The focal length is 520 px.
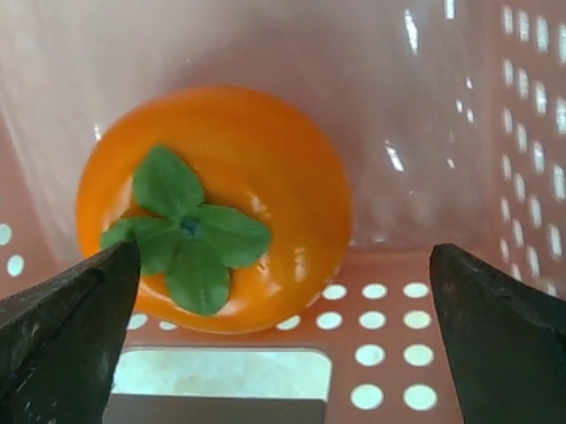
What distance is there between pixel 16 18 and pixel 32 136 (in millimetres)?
47

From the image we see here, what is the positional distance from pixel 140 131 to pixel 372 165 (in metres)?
0.08

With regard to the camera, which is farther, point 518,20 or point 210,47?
point 210,47

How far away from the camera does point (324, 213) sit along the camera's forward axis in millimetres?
152

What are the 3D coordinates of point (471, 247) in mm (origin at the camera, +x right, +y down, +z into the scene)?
(71, 14, 193)

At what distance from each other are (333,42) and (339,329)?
96mm

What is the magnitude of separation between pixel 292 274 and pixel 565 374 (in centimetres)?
8.4

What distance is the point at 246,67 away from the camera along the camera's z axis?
0.18 meters

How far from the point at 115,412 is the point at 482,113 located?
0.493ft

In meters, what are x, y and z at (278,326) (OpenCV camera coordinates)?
(-0.001, 0.039, 0.178)

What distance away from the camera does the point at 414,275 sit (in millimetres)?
188

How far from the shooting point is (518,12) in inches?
5.23

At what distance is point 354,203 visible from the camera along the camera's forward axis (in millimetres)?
196

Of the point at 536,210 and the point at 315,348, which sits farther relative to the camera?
the point at 315,348

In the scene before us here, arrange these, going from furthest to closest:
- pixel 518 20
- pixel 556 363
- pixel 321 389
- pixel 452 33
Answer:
pixel 321 389 → pixel 452 33 → pixel 518 20 → pixel 556 363

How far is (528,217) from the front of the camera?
5.73 inches

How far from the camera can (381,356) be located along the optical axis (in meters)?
0.16

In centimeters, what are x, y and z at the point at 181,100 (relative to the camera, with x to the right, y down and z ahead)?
(-3.0, -3.3, 15.2)

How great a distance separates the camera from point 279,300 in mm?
154

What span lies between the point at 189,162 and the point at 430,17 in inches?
3.55

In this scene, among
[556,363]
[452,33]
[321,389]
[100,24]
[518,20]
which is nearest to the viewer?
[556,363]

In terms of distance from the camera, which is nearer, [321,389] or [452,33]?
[452,33]

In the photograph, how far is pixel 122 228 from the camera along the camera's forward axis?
153 millimetres
